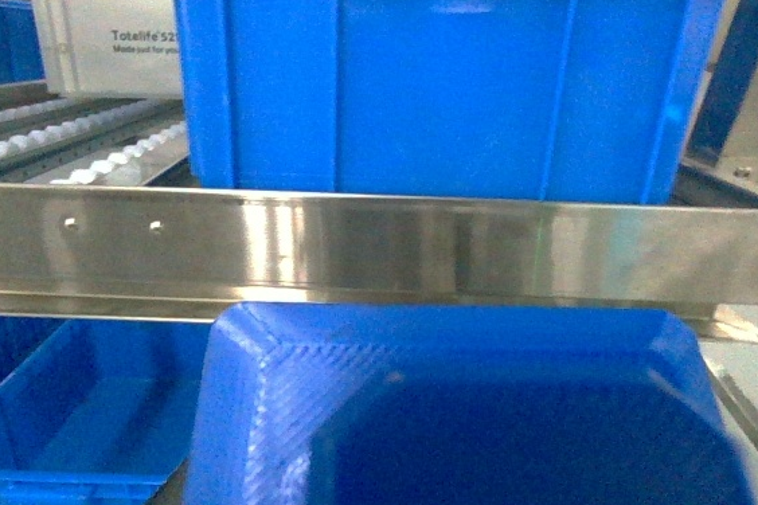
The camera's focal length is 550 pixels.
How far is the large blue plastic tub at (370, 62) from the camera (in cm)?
32.9
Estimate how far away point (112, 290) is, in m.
0.373
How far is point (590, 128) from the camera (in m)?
0.336
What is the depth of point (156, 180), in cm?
38.6
